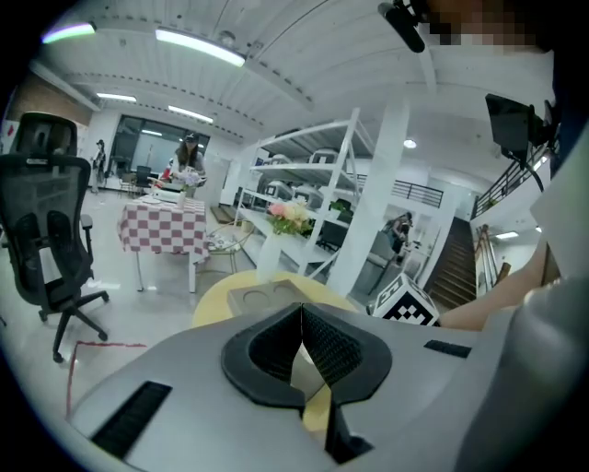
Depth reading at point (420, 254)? ~2.57 m
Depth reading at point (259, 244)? ~2.32 m
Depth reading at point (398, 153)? ~1.13 m
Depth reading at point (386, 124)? ~1.11 m
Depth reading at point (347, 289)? ~1.44 m
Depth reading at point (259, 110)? ~2.49 m
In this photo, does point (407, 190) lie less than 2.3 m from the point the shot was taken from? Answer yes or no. no
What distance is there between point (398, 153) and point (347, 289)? ~1.57 m
